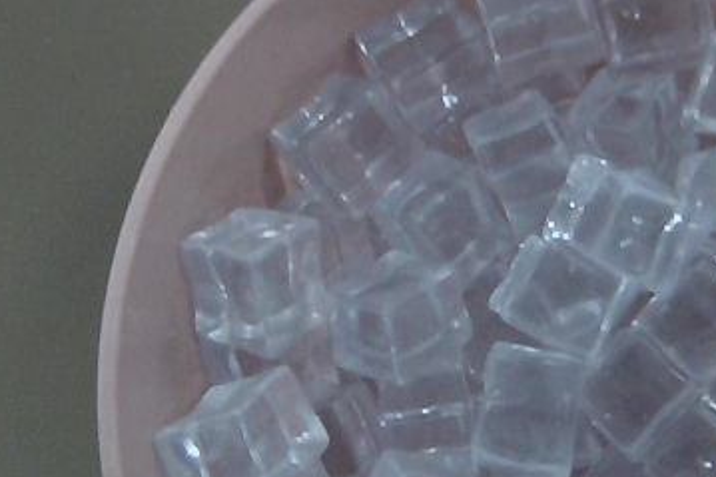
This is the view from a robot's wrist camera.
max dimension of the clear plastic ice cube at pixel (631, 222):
0.029 metres.
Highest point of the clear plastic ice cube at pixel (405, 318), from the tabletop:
0.061 metres.
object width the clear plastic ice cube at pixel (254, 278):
0.027 metres.
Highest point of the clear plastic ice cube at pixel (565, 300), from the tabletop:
0.057 metres.
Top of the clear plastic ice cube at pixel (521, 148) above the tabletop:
0.055 metres.
